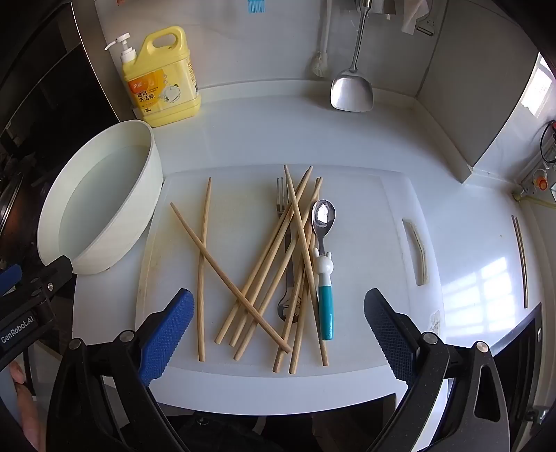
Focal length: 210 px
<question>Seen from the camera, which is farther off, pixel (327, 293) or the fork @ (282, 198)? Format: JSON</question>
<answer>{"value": "fork @ (282, 198)"}</answer>
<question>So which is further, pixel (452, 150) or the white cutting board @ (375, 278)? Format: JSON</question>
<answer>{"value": "pixel (452, 150)"}</answer>
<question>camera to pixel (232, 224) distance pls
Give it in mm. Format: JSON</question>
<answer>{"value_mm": 257}</answer>
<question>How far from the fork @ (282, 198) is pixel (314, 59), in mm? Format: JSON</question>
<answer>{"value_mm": 351}</answer>
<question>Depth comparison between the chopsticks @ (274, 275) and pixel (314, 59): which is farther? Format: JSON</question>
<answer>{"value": "pixel (314, 59)"}</answer>
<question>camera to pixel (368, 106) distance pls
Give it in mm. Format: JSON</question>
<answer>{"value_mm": 365}</answer>
